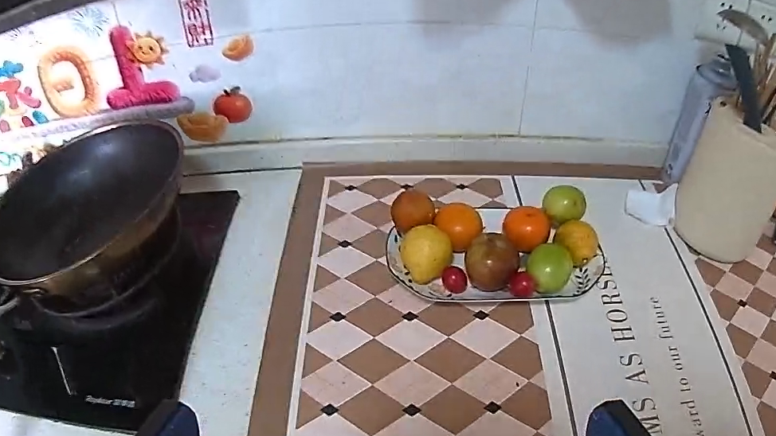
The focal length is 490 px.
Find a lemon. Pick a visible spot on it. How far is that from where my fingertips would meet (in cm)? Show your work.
Where the fingertips would meet: pixel (388, 389), depth ~ 13.1 cm
Lemon: pixel (424, 248), depth ~ 55.2 cm
Ahead = object depth - fingertip depth = 55.2 - 13.1 = 42.1 cm
Right of the fingertips ~ 3.9 cm
Down from the fingertips ~ -5.1 cm
Straight-line distance = sqrt(ahead**2 + right**2 + down**2) = sqrt(42.1**2 + 3.9**2 + (-5.1)**2) = 42.6 cm
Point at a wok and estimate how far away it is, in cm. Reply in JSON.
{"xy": [74, 227], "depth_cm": 59.3}
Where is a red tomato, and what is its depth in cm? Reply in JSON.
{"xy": [233, 104], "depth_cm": 69.3}
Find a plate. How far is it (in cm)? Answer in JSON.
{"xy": [583, 280], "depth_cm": 57.0}
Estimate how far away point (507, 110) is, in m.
0.71
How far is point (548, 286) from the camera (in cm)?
54.2
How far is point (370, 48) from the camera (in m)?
0.64
